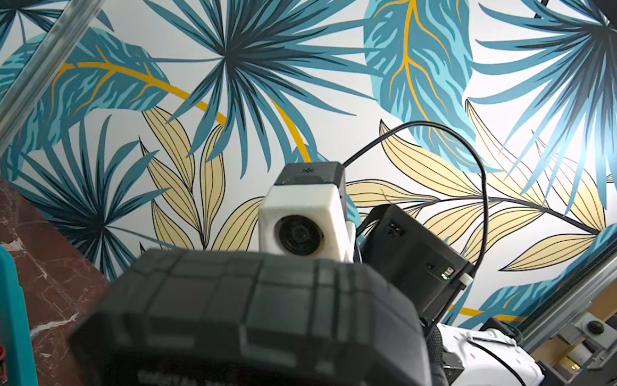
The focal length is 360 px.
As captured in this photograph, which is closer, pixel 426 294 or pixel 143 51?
pixel 426 294

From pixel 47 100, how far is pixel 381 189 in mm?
684

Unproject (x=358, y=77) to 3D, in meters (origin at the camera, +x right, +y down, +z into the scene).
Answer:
(0.084, -0.196, 0.680)

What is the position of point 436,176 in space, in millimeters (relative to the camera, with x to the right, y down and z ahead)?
(230, -28, 713)

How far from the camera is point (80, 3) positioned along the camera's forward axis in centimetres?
61.8

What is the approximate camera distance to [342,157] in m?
0.697

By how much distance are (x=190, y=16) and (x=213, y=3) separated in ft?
0.156

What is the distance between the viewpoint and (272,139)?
26.99 inches

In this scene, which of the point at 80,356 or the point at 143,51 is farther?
the point at 143,51

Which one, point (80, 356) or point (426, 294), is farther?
point (426, 294)

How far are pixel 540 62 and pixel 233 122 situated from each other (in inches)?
21.41

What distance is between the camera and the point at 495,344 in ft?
1.389

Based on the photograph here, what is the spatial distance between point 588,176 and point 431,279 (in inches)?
25.51

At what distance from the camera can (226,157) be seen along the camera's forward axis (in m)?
0.685

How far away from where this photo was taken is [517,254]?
736 mm

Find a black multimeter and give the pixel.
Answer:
(257,328)

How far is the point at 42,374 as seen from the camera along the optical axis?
0.409 metres

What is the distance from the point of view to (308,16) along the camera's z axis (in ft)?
2.176
